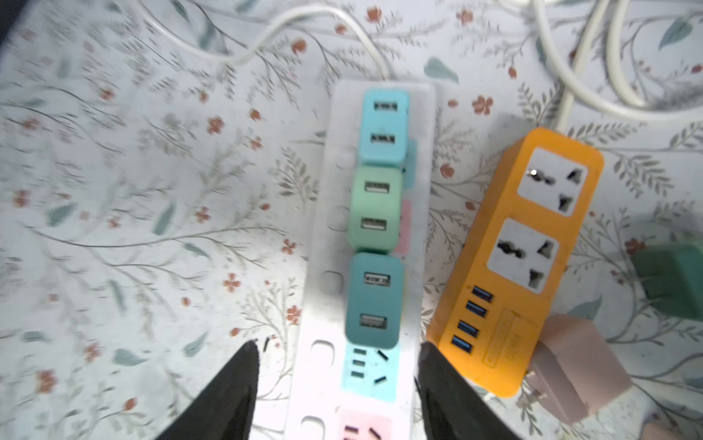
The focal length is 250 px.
Putting the white power strip at x=315, y=336 into the spot the orange power strip at x=520, y=248 currently occupies means moving it which way in the image, left or right?
Right.
With pixel x growing to the right, is the x of the white power strip at x=315, y=336 minus the x of the orange power strip at x=520, y=248 positive or negative?
Negative.
Working up from the photo's lower edge, would the orange power strip at x=520, y=248 be met sooner than the white power strip at x=315, y=336?
No.
